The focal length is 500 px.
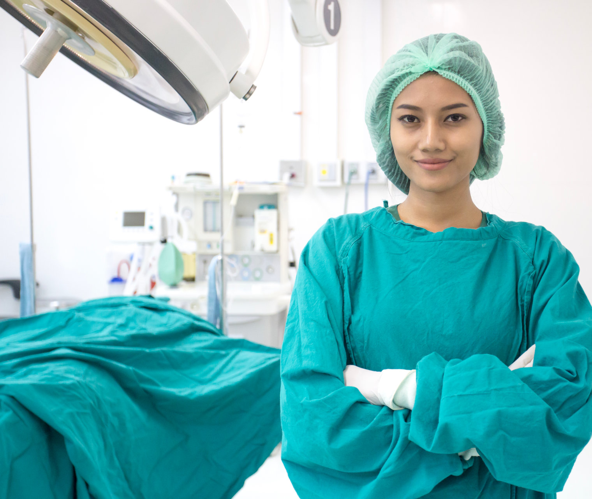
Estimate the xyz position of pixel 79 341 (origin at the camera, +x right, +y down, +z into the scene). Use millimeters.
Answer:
(-593, 252, 1375)

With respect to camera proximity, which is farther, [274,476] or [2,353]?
[274,476]

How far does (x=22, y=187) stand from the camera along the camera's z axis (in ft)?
11.2

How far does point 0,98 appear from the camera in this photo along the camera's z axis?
3.38 meters

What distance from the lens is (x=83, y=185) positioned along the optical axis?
11.1 ft

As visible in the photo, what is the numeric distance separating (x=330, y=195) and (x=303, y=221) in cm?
24

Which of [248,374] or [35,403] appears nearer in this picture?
[35,403]

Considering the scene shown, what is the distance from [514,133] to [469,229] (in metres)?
1.74

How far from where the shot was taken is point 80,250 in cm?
342

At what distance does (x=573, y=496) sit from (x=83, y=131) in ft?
11.0

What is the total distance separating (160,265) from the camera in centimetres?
260

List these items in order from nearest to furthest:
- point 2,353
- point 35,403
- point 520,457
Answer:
point 520,457 < point 35,403 < point 2,353

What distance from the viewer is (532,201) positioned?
2355 mm

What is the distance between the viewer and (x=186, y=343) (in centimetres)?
164

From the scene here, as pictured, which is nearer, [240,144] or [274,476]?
[274,476]

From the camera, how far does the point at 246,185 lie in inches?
103

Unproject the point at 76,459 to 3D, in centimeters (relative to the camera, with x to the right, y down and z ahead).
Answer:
(-46, 44, 105)

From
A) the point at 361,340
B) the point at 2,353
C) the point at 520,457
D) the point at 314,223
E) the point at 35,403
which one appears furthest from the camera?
the point at 314,223

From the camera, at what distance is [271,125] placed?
10.5 feet

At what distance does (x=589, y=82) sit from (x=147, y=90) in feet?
7.69

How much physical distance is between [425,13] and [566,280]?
220 centimetres

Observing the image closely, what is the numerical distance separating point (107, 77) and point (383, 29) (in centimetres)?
268

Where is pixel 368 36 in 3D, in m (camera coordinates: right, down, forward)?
(0.43, -1.28, 3.01)
